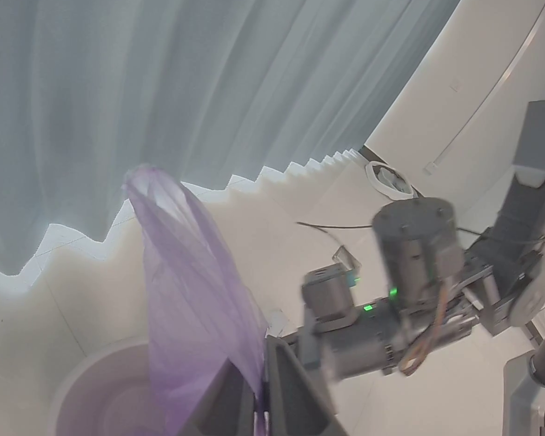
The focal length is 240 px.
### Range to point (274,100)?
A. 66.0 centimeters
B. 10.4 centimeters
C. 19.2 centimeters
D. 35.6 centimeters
A

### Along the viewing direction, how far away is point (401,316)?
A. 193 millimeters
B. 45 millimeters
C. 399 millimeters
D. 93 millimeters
A

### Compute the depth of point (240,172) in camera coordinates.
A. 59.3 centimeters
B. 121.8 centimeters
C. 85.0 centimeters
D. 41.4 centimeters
C

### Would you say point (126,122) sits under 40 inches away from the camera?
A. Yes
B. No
A

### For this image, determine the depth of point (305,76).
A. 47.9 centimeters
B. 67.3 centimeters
B

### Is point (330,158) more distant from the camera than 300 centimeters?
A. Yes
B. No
B

